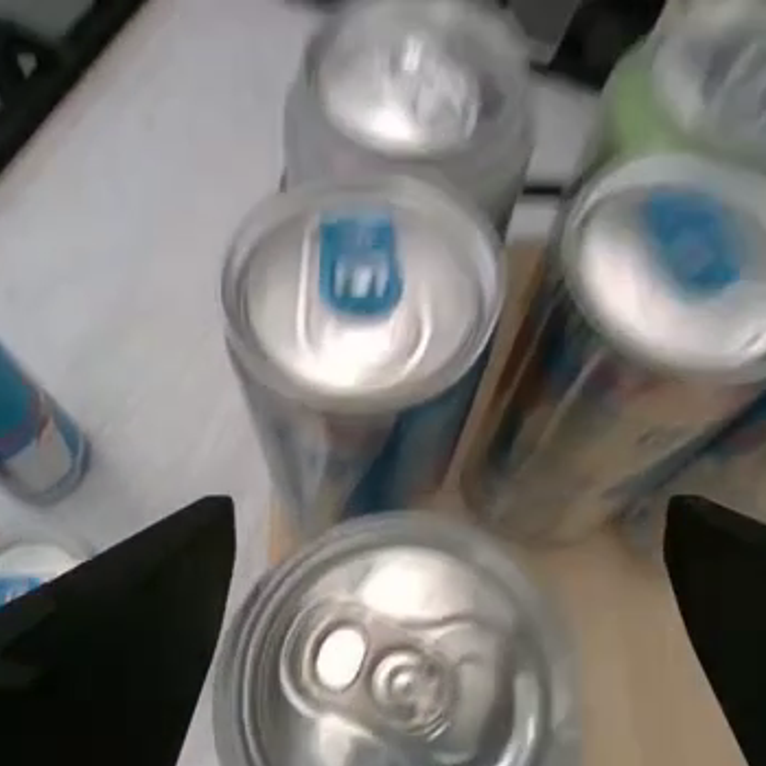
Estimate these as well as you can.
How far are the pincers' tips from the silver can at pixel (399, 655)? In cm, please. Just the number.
2

